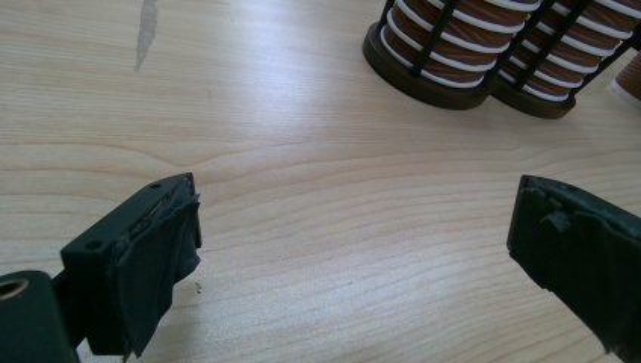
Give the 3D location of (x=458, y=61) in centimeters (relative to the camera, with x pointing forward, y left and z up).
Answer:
(21.6, -9.1, 8.0)

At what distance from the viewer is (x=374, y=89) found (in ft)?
0.739

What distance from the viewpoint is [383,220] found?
0.502 ft

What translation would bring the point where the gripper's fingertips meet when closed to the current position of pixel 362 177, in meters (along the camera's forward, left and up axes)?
(0.054, -0.011, 0.009)

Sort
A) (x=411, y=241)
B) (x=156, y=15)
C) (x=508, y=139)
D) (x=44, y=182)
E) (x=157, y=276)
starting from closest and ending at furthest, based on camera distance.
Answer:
1. (x=157, y=276)
2. (x=44, y=182)
3. (x=411, y=241)
4. (x=156, y=15)
5. (x=508, y=139)

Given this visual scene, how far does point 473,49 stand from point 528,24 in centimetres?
4.7

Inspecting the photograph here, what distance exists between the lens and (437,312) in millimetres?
130

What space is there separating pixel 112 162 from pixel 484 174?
196mm

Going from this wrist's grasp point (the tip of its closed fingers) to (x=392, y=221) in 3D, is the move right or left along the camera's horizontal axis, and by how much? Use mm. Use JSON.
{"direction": "right", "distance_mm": 24}

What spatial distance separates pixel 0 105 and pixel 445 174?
213mm

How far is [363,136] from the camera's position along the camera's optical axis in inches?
7.43

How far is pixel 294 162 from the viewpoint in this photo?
0.527ft

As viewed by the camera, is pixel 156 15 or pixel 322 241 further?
pixel 156 15

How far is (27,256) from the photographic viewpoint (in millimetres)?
103

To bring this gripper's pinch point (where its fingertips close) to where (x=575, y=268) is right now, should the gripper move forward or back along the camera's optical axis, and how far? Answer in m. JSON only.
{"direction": "back", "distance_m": 0.041}

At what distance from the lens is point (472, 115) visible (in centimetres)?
24.2

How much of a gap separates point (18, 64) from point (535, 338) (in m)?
0.259

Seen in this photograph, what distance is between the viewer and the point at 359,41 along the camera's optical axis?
0.268 m

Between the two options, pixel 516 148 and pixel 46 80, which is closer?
pixel 46 80

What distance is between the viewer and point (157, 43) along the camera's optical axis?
192mm

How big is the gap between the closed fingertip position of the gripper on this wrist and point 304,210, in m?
0.035

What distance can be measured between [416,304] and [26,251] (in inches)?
5.38

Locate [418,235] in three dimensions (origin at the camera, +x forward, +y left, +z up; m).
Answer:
(0.153, -0.045, -0.025)

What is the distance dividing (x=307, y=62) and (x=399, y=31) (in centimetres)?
6.7

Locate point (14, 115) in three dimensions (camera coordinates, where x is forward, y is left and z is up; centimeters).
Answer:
(13.4, 12.6, 2.7)

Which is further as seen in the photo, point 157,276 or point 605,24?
point 605,24

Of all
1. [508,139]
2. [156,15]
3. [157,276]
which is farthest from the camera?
[508,139]
